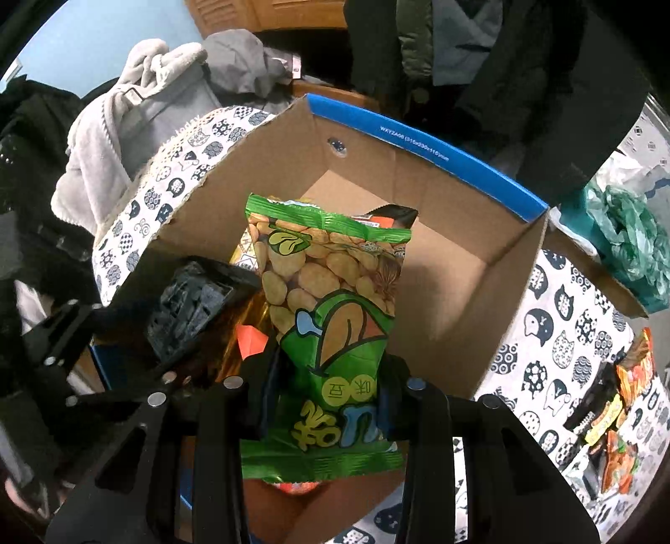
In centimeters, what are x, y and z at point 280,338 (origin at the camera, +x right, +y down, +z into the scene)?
(-1.7, 2.6, 9.5)

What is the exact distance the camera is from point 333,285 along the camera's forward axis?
93 millimetres

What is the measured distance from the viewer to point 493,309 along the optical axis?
0.143 metres

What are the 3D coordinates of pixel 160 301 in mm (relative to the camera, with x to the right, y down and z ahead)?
(-128, 24, 171)

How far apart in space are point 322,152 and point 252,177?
0.092 meters

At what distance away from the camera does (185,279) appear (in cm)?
17.3

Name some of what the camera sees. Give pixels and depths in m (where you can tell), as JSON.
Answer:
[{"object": "cat-print cloth", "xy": [561, 318]}, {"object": "teal plastic bag", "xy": [628, 234]}, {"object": "green peanut pack", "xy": [331, 301], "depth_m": 0.091}]

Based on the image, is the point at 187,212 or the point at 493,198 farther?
the point at 187,212

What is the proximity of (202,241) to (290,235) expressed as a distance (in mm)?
143

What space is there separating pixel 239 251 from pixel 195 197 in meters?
0.060

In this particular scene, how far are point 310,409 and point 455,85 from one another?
0.522 metres

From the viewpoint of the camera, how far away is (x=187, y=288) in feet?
0.556

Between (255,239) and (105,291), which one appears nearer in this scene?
(255,239)

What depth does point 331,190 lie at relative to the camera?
0.287 metres

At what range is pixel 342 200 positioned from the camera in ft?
0.918

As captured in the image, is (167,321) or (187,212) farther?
(187,212)

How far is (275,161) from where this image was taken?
22.7 cm

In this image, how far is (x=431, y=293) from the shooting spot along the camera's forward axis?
226 millimetres
